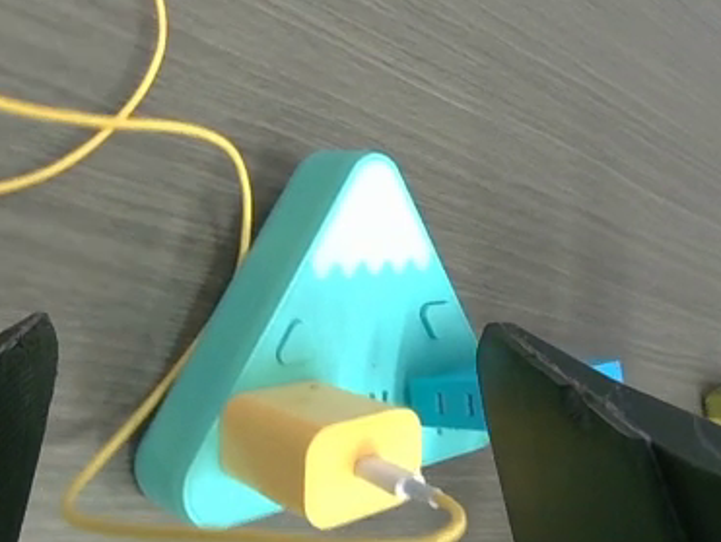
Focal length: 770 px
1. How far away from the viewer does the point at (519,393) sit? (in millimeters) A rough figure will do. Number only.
128
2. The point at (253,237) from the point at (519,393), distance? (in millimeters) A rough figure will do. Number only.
171
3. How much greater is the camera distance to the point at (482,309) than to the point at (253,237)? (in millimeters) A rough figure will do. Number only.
83
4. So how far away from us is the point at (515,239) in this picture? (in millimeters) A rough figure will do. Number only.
389
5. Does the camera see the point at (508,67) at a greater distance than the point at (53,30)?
yes
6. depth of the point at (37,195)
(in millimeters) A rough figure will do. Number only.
228
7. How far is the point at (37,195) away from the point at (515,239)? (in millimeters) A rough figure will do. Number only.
240
